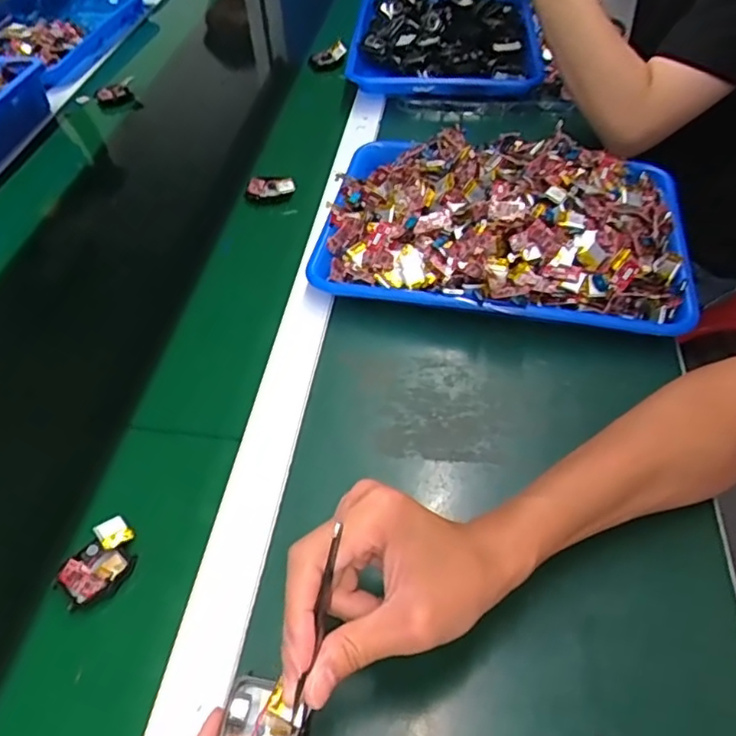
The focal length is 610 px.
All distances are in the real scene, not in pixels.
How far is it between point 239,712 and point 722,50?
703 millimetres

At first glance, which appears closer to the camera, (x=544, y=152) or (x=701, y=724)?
(x=701, y=724)

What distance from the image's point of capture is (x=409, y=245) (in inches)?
21.21

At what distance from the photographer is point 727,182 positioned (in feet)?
2.468

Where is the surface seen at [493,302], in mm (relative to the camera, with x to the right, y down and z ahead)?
(104, -54, 508)

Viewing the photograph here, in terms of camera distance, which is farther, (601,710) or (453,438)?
(453,438)

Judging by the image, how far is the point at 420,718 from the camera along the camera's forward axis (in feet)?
1.142

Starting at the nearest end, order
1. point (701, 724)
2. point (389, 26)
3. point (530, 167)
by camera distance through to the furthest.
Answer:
point (701, 724) → point (530, 167) → point (389, 26)

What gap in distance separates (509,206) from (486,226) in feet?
0.083

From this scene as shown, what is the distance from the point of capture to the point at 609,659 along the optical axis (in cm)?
36.1

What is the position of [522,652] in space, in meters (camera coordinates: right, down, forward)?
(0.093, 0.171, 0.369)

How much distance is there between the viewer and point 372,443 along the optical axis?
0.461m

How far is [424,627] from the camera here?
11.38 inches

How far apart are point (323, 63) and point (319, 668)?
32.82 inches

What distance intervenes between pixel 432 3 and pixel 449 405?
68.5 cm

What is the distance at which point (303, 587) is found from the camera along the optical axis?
28.4 cm

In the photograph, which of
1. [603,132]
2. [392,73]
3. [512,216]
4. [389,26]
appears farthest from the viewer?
[389,26]

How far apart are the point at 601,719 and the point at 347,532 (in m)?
0.188

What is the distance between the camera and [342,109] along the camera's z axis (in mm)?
791

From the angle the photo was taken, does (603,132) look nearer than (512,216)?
No

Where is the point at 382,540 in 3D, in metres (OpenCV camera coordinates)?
(0.007, 0.083, 0.296)

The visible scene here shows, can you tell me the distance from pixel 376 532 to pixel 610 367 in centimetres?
29.5

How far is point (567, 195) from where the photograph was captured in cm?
54.8
